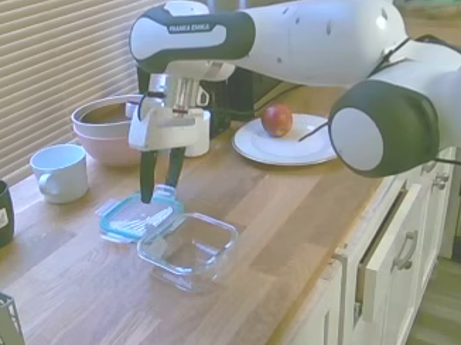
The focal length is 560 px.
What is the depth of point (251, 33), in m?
0.694
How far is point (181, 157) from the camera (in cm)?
104.5
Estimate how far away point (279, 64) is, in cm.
69.7
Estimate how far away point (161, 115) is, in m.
0.940
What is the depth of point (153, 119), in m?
0.918
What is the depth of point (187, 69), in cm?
85.5
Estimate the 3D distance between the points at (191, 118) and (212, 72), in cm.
17.3
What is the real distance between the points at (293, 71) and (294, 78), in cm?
1.7
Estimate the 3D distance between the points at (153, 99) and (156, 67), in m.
0.118
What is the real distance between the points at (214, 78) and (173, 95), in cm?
8.7
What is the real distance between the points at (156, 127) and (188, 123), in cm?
10.8
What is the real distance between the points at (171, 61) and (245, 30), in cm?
14.9
